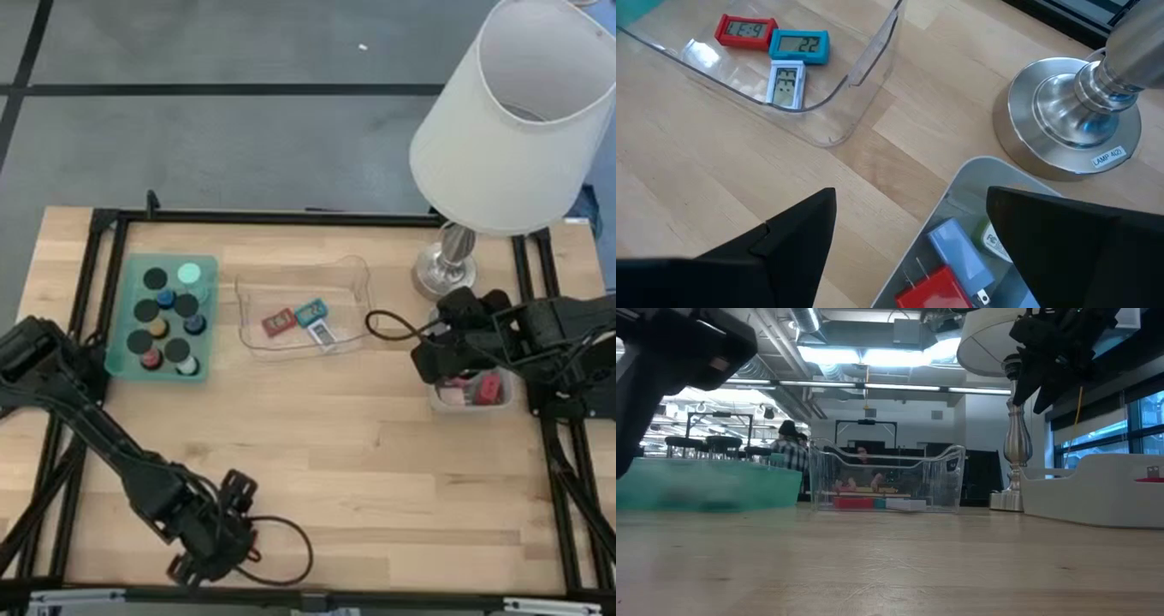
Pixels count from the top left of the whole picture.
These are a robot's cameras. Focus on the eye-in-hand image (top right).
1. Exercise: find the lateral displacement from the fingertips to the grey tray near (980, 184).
Something like 65 millimetres to the right.
